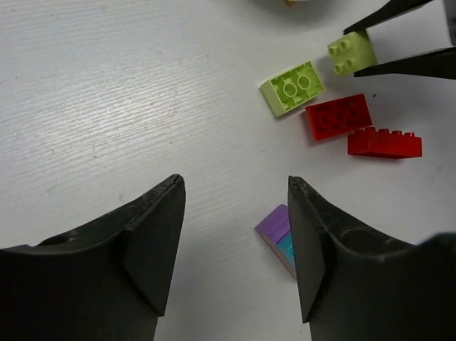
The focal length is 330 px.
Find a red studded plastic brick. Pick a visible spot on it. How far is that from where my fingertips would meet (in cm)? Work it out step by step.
Where the fingertips would meet: at (235, 183), depth ≈ 14.9 cm
Red studded plastic brick: at (335, 118), depth ≈ 29.7 cm
Ahead = object depth - fingertip depth = 29.7 - 14.9 = 14.8 cm
Right of the fingertips ≈ 8.5 cm
Down from the fingertips ≈ -4.3 cm
Distance = sqrt(ahead^2 + right^2 + down^2) = sqrt(14.8^2 + 8.5^2 + (-4.3)^2) = 17.6 cm
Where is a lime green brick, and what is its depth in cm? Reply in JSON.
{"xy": [295, 87], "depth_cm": 28.3}
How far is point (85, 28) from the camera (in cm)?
25.2
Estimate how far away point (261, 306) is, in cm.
27.4
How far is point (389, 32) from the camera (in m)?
0.358
